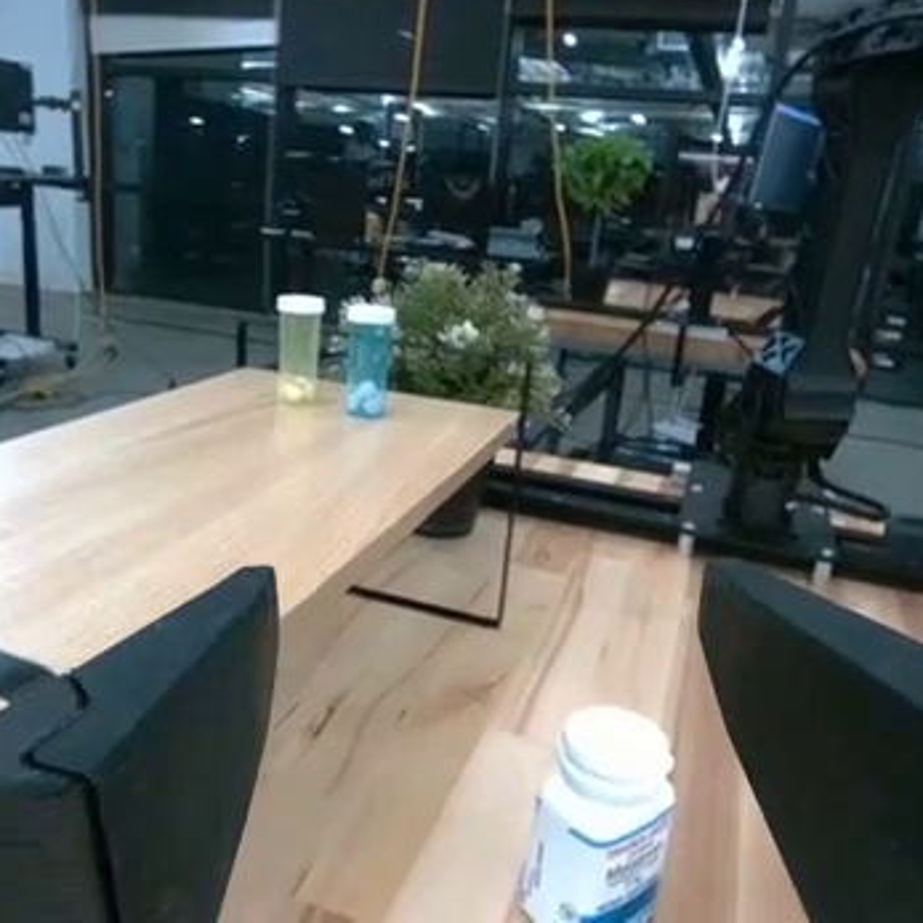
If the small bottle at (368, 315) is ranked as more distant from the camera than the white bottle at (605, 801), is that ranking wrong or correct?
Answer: correct
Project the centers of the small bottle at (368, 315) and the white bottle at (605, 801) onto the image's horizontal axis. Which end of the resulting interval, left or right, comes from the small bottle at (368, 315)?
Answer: left
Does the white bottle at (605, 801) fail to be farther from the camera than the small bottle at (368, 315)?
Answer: yes
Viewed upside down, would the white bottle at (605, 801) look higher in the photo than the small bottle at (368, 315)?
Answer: yes
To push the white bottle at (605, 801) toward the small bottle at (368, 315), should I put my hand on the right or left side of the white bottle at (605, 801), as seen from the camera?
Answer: right
